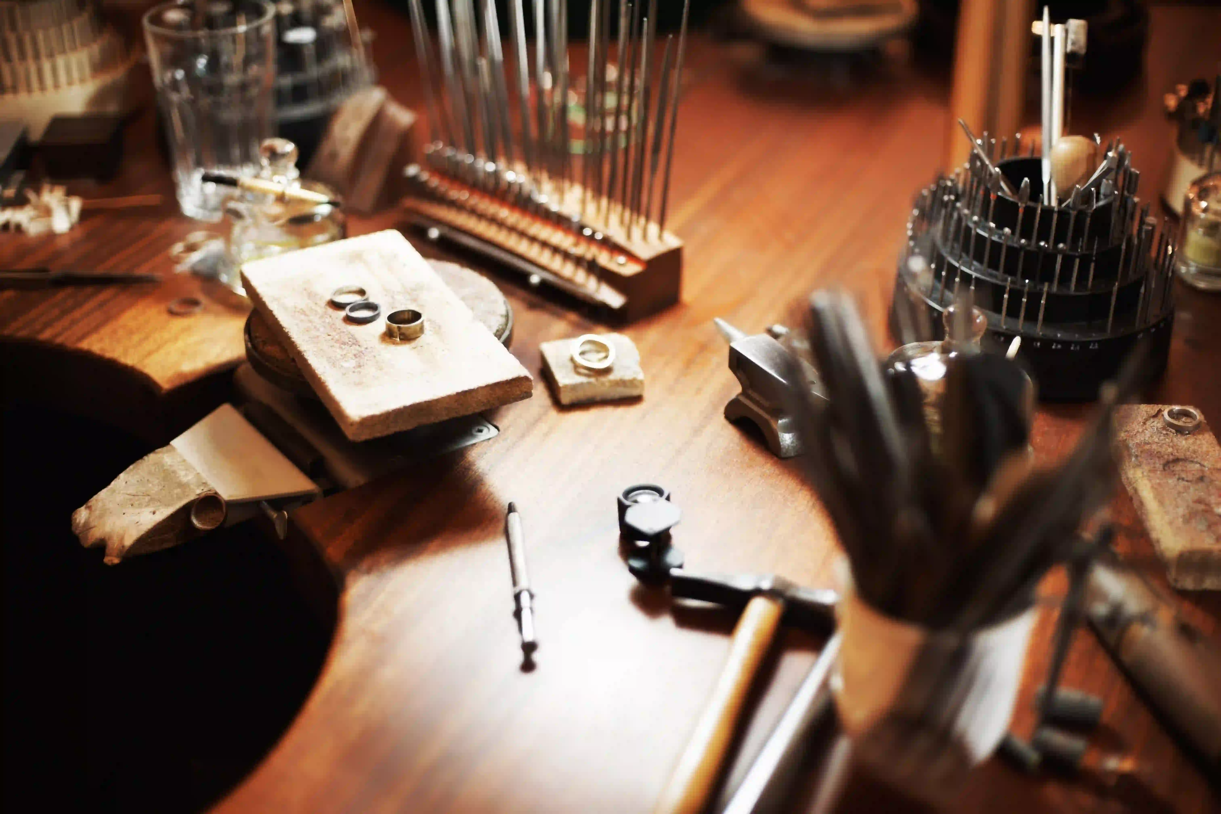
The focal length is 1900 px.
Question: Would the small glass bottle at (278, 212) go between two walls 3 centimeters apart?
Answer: No

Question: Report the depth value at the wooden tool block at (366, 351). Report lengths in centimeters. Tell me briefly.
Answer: Roughly 87.1 centimeters.

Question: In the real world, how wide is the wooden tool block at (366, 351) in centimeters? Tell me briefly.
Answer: roughly 8.5 centimeters

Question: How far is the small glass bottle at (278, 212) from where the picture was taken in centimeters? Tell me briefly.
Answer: Looks like 100.4 centimeters.

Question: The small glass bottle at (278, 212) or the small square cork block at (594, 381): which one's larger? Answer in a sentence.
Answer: The small glass bottle is bigger in reality.

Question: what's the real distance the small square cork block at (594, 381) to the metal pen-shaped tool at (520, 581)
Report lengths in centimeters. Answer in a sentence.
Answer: It comes to 14.4 centimeters.

